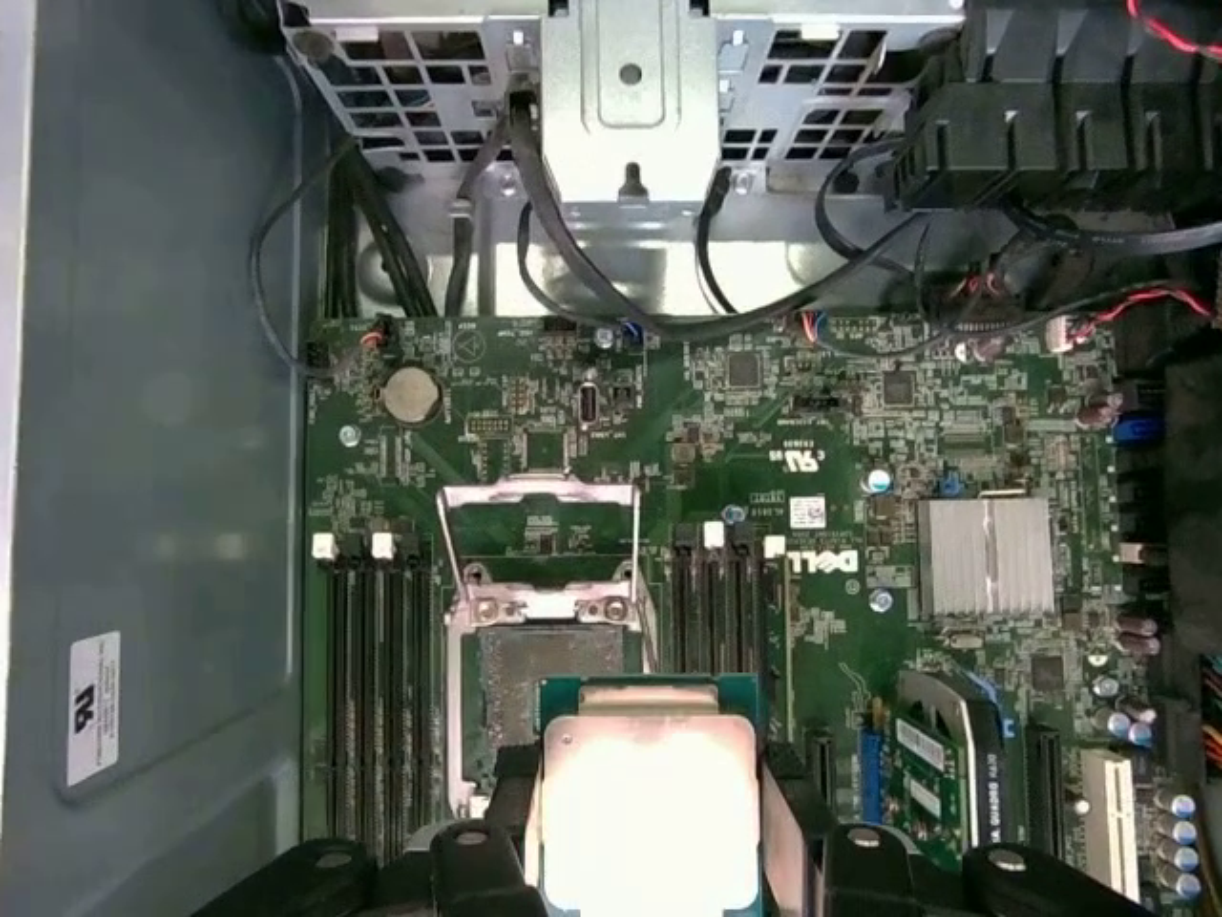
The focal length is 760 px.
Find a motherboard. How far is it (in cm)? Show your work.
Location: (562, 533)
Endpoints: (305, 600), (1152, 624)
Span in pixels = √((1152 - 305)² + (624 - 600)²) = 847 px
Physical span ≈ 30.5 cm
Distance = focal length · physical span / span in pixels = 760 · 30.5 / 847 = 27.4 cm
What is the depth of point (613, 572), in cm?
27.7
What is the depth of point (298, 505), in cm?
27.4
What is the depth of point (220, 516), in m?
0.221
